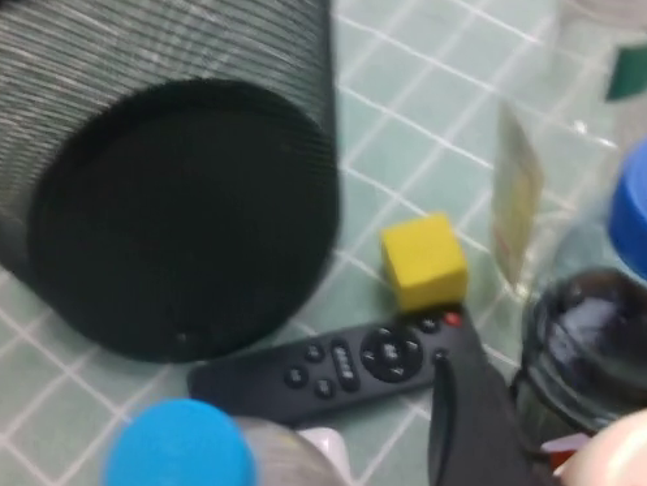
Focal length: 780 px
- Does point [451, 305] fall at a range of less than 0.8 m from the camera?
- Yes.
- Give me the range from the camera to point [423, 20].
- The distance between the lens and point [423, 20] is 0.513 m.
- Which is the more distant of point [274, 454] and point [96, 235]?
- Looking at point [274, 454] and point [96, 235], the one further back is point [96, 235].
